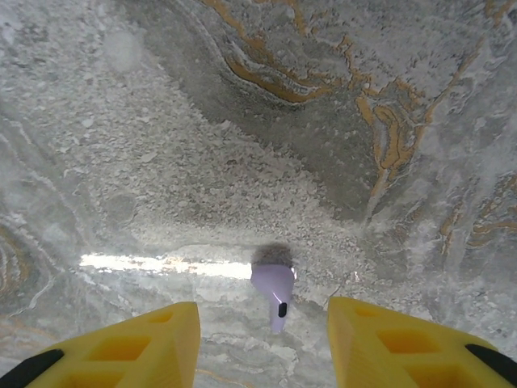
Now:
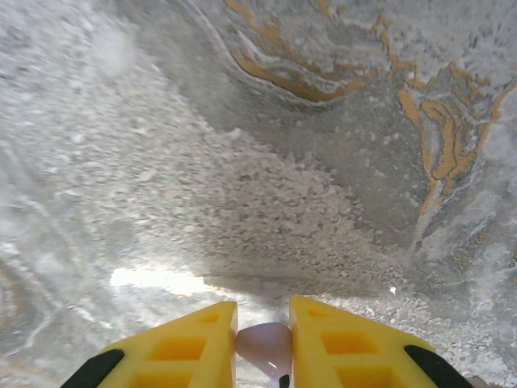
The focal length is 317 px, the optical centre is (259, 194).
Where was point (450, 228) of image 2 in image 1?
[393, 207]
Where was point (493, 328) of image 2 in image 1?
[422, 287]
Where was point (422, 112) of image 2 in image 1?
[374, 115]
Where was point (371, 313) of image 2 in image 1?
[331, 275]
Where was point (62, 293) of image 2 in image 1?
[65, 259]
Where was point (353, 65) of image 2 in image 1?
[322, 75]
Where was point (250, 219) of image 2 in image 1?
[235, 196]
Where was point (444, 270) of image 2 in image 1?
[388, 240]
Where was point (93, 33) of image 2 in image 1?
[105, 33]
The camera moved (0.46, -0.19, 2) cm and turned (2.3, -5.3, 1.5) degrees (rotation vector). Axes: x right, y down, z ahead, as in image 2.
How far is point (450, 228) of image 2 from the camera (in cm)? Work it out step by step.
Match in image 1: (393, 207)
Lens distortion: small
Corrected for the turn = (393, 207) rotated by (-2.3, 5.3, -1.5) degrees = (430, 217)
Disparity in x = 430 − 450 = -20 px
Pixels from centre = 430 − 259 = 171 px
Depth = (focal length × move right − pixels from centre × move ahead) ÷ disparity = (317 × 0.46 − 171 × 2) ÷ (-20) = (145.82 − 342) ÷ (-20) = -196.18 ÷ (-20) = 9.8 cm
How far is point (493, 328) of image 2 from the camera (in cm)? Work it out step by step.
Match in image 1: (422, 287)
Lens distortion: small
Corrected for the turn = (422, 287) rotated by (-2.3, 5.3, -1.5) degrees = (466, 302)
Disparity in x = 466 − 493 = -27 px
Pixels from centre = 466 − 259 = 207 px
Depth = (focal length × move right − pixels from centre × move ahead) ÷ disparity = (317 × 0.46 − 207 × 2) ÷ (-27) = (145.82 − 414) ÷ (-27) = -268.18 ÷ (-27) = 9.9 cm
